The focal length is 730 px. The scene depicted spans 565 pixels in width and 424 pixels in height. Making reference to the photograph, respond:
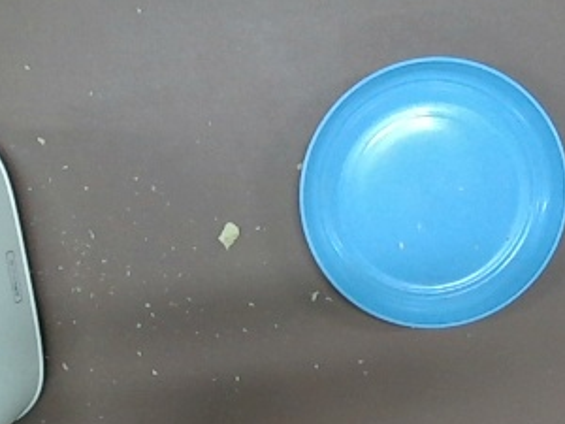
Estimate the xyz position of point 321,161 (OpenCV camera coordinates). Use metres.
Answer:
(0.028, -0.037, 0.537)

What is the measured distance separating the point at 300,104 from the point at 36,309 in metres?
0.25

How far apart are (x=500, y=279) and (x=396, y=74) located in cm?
17.2

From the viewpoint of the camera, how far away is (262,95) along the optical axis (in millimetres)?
551

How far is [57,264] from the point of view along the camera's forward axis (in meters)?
0.56

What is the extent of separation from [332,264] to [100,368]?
0.655 ft

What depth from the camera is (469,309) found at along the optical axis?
549 millimetres

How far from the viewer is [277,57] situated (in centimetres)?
54.8

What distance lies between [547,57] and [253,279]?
0.913 ft

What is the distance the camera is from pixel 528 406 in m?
0.57

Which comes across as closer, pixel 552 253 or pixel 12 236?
pixel 12 236

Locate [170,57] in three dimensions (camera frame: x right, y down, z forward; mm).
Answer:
(-83, -114, 548)

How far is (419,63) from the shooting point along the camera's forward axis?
52.6cm

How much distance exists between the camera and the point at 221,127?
553 millimetres

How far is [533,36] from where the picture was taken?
1.796 feet

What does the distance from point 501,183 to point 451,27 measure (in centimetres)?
12.2

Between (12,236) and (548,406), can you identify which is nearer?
(12,236)

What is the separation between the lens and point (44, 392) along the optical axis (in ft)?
1.87

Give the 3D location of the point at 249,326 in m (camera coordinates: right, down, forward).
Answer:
(-0.025, 0.090, 0.566)

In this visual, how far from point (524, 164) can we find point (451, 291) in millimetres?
109
